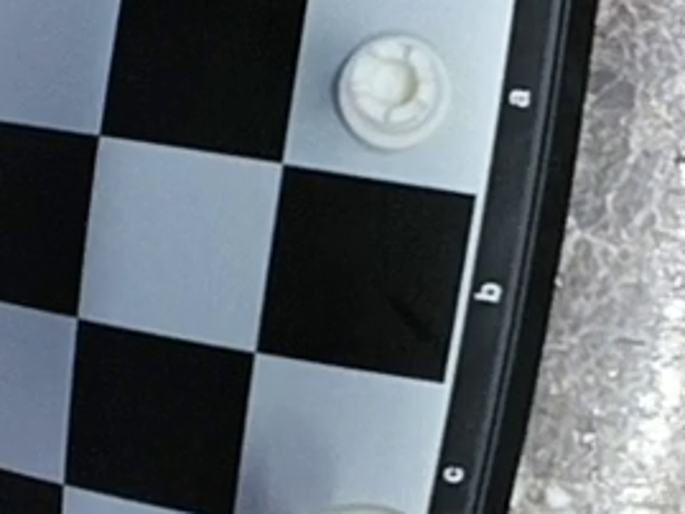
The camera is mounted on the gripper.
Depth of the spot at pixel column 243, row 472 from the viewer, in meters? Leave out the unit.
0.147
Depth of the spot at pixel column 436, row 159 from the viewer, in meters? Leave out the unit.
0.138
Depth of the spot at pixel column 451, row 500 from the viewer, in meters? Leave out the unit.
0.145
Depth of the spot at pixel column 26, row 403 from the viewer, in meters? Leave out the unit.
0.149
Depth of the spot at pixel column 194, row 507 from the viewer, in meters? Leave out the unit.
0.149
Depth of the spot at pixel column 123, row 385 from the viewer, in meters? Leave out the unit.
0.147
